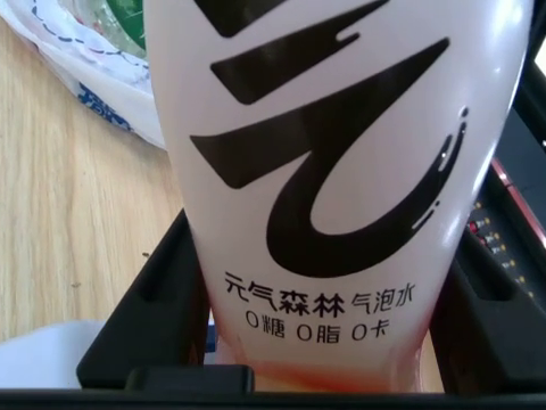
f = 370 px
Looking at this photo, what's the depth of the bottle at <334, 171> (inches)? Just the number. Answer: 2.3
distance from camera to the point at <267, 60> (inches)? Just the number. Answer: 2.1
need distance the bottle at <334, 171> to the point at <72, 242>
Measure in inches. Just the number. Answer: 7.7
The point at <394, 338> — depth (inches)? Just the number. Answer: 3.1
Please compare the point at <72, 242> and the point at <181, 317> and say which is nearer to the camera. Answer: point at <181, 317>
